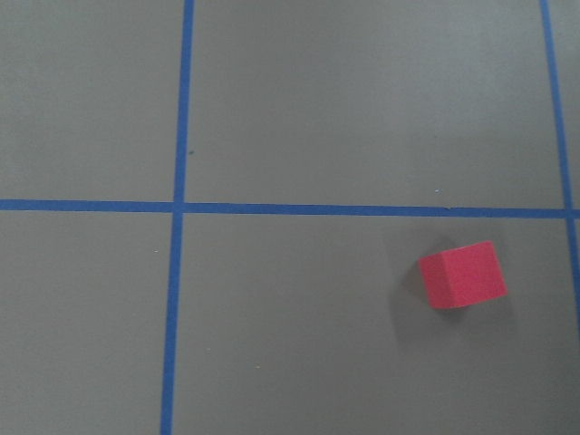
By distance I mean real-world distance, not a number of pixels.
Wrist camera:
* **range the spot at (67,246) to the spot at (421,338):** 34.3 centimeters
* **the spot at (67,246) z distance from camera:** 38.6 centimeters
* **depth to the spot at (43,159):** 39.8 centimeters
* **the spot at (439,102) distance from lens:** 45.0 centimeters
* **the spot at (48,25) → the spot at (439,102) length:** 41.0 centimeters
